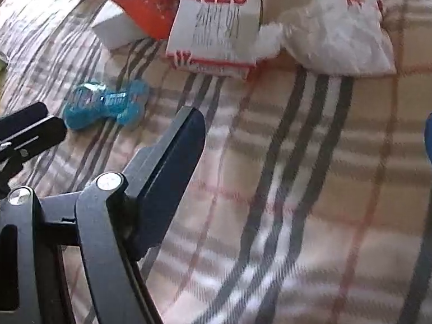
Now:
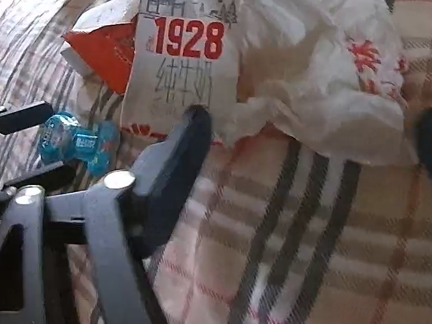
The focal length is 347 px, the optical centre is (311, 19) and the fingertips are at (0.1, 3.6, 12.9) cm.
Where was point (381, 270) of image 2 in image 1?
[373, 160]
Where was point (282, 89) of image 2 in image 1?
[294, 15]
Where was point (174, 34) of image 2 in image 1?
out of view
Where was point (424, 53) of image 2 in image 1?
[398, 1]
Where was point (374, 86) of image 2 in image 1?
[360, 16]
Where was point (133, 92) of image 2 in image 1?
[177, 30]
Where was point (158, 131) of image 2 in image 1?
[196, 58]
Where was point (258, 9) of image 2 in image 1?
out of view
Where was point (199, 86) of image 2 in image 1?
[230, 23]
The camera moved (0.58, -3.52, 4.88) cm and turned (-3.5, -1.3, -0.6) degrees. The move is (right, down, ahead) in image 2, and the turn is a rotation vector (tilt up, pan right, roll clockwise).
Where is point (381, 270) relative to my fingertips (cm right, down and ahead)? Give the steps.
Match in image 1: (373, 160)
Lens distortion: too large to triangulate
Depth ≈ 9.6 cm
Right of the camera ≈ 2.4 cm
Down from the camera ≈ 8.8 cm
Offset = (right, down, depth) − fingertips = (2.4, 8.8, 9.6) − (0.1, 3.6, 12.9) = (2.3, 5.2, -3.3) cm
Between the fingers? no
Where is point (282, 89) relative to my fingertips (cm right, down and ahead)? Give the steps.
Match in image 1: (294, 15)
Lens distortion: small
With the camera's turn undone = (294, 15) rotated by (3.5, 1.3, 0.6) degrees = (302, -6)
Shift in y = -6 − 89 = -95 px
Pixels from centre = -6 − 19 = -25 px
Depth = (focal length × move down − pixels from centre × move ahead) / shift = (347 × (-3.52) − (-25) × 4.88) / (-95) = (-1221.44 − (-122)) / (-95) = -1099.44 / (-95) = 11.6 cm
Right of the camera = (x − centre x) × depth / focal length = (282 − 311) × 11.6 / 347 = -1.0 cm
Down from the camera = (y − centre y) × depth / focal length = (89 − 19) × 11.6 / 347 = 2.3 cm
Offset = (right, down, depth) − fingertips = (-1.0, 2.3, 11.6) − (0.1, 3.6, 12.9) = (-1.1, -1.3, -1.3) cm
Between the fingers? maybe
